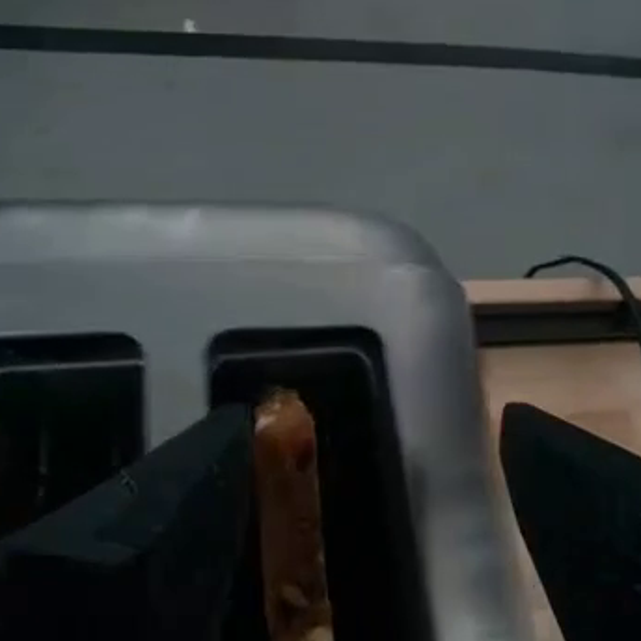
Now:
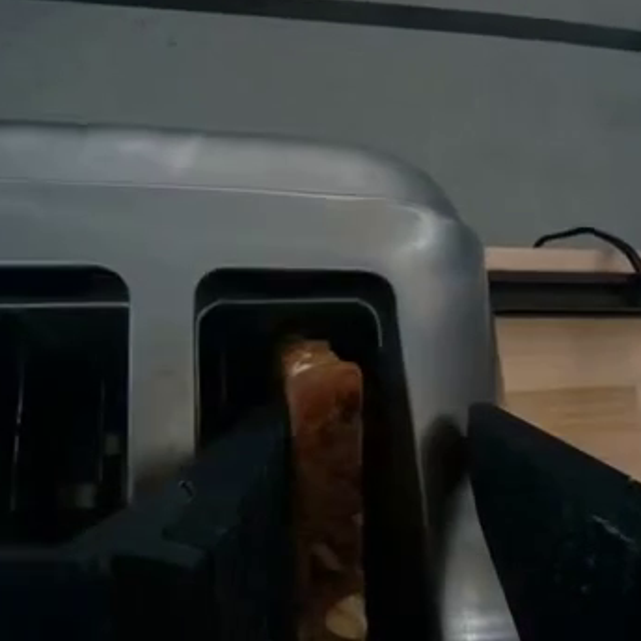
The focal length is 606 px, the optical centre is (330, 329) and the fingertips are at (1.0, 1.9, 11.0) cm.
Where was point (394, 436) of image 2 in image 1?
[383, 474]
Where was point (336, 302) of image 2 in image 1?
[332, 353]
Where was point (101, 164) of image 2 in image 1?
[108, 240]
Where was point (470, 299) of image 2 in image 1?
[454, 346]
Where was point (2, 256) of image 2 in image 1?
[27, 327]
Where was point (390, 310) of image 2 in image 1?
[380, 359]
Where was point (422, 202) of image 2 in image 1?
[408, 258]
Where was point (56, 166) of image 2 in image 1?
[65, 244]
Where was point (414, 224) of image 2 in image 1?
[401, 280]
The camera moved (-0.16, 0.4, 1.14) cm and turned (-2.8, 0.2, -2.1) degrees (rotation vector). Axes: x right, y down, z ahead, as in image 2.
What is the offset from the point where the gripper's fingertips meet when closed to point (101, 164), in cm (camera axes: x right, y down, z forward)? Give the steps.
Same point in image 1: (108, 240)
Lens distortion: small
Without the rotation = (108, 240) rotated by (2.8, -0.2, 2.1) degrees = (108, 201)
Shift in y = 201 - 164 = 37 px
Pixels from centre = 201 - 329 = -128 px
Depth = (focal length * move down - pixels from centre * move ahead) / shift = (606 * 0.4 - (-128) * 1.14) / 37 = (242.4 - (-145.92)) / 37 = 388.32 / 37 = 10.5 cm
Right of the camera = (x - centre x) * depth / focal length = (101 - 330) * 10.5 / 606 = -4.0 cm
Down from the camera = (y - centre y) * depth / focal length = (164 - 329) * 10.5 / 606 = -2.9 cm
From the fingertips = (right, down, depth) - fingertips = (-4.0, -2.9, 10.5) - (1.0, 1.9, 11.0) = (-5.0, -4.8, -0.5) cm
Would closing now pinch that exact spot? no
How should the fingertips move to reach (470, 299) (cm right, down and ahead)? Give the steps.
Same point in image 1: (454, 346)
Lens distortion: small
Without the rotation = (454, 346) rotated by (2.8, -0.2, 2.1) degrees = (452, 321)
Shift in y = 321 - 299 = 22 px
Pixels from centre = 321 - 329 = -8 px
Depth = (focal length * move down - pixels from centre * move ahead) / shift = (606 * 0.4 - (-8) * 1.14) / 22 = (242.4 - (-9.12)) / 22 = 251.52 / 22 = 11.4 cm
Right of the camera = (x - centre x) * depth / focal length = (470 - 330) * 11.4 / 606 = 2.6 cm
Down from the camera = (y - centre y) * depth / focal length = (299 - 329) * 11.4 / 606 = -0.6 cm
From the fingertips = (right, down, depth) - fingertips = (2.6, -0.6, 11.4) - (1.0, 1.9, 11.0) = (1.6, -2.5, 0.4) cm
Would closing now pinch that exact spot? no
